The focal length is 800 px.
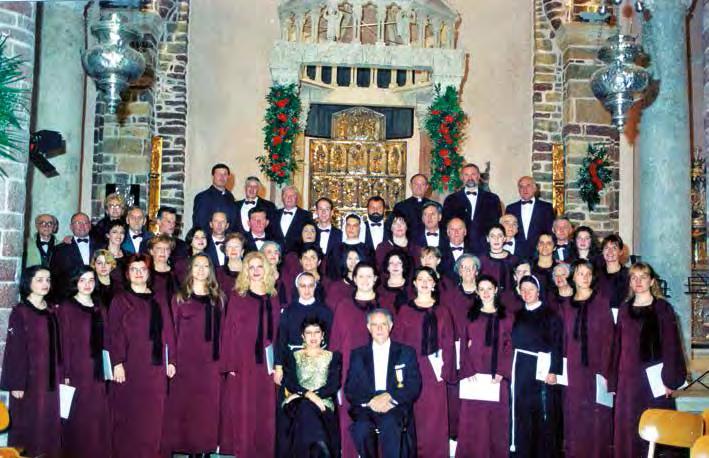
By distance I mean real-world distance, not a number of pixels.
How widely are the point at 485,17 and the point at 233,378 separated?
27.3ft

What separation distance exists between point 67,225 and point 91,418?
13.6ft

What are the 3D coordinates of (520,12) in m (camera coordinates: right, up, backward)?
(2.60, 3.39, -12.57)

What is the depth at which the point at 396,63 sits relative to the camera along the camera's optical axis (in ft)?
37.2

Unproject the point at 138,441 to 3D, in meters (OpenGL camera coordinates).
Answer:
(-1.66, -1.63, -6.17)

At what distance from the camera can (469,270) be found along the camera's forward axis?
21.4 ft

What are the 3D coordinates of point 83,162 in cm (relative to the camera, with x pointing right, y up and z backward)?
(-394, 97, -1166)

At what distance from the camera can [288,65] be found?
1117 centimetres

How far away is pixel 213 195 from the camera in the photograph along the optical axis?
29.8ft

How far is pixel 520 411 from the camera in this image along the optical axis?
6.23m

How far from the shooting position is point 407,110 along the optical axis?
1242 cm

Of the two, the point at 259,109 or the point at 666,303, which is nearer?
the point at 666,303

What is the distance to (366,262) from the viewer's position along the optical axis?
652 centimetres

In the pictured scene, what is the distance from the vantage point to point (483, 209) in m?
8.95

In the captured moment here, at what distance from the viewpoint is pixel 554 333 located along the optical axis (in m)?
6.31

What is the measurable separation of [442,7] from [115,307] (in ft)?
23.5

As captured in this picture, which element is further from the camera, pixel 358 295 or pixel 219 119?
pixel 219 119

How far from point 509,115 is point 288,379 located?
25.8 feet

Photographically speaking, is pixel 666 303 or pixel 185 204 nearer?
pixel 666 303

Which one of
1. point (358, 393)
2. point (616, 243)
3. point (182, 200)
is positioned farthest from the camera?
point (182, 200)

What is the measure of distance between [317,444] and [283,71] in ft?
21.8

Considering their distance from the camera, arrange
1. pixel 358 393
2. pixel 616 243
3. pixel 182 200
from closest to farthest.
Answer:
pixel 358 393 → pixel 616 243 → pixel 182 200

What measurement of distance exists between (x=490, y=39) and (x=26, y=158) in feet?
26.8
